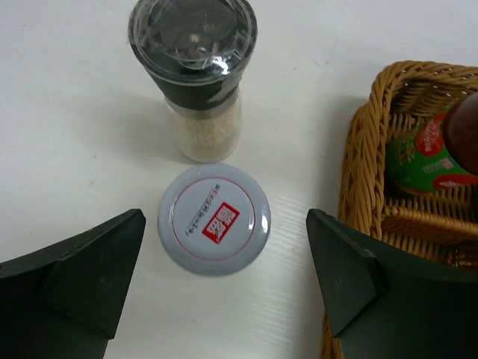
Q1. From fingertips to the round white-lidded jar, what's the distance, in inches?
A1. 0.3 inches

